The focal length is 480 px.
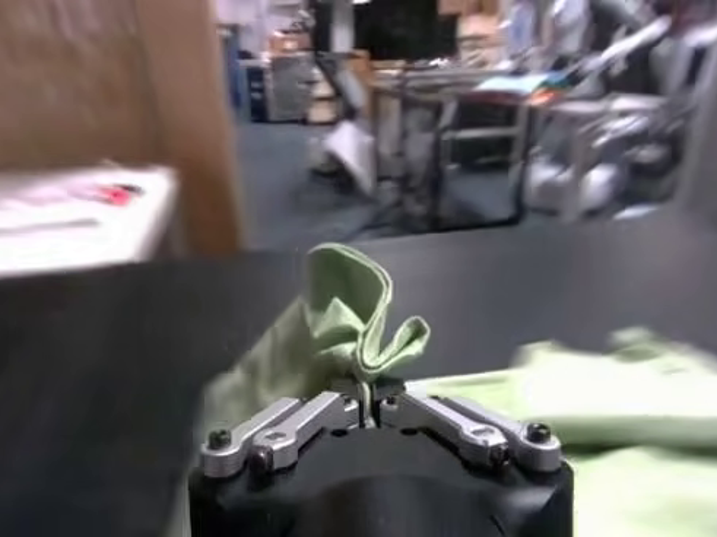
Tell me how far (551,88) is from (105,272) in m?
1.752

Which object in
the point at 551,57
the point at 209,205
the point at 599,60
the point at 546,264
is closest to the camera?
the point at 546,264

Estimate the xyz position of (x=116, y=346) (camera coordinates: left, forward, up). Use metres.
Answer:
(0.220, 0.427, -0.071)

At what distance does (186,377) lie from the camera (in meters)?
0.388

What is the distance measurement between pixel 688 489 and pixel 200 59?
0.973 meters

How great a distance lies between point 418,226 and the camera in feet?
8.708

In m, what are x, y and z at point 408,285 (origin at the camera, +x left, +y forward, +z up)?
(-0.054, 0.524, -0.018)

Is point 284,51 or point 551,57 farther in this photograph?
point 284,51

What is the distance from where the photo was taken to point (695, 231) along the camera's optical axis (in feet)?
2.107

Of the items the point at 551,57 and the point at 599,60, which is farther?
the point at 551,57

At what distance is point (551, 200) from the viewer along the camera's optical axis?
9.434ft

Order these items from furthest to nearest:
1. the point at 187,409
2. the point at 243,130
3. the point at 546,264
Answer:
the point at 243,130 → the point at 546,264 → the point at 187,409

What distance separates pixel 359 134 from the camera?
3.464 meters

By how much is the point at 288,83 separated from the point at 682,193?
5.171 metres

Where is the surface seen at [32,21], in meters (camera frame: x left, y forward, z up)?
(0.754, 1.081, 0.572)

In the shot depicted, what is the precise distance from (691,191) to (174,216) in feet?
4.965

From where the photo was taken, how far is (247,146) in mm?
4990

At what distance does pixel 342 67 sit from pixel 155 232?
3238mm

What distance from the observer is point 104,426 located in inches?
13.28

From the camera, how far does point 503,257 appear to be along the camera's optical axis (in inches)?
22.84

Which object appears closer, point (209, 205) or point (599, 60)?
point (209, 205)

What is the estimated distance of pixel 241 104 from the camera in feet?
22.202

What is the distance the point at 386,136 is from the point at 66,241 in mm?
3222
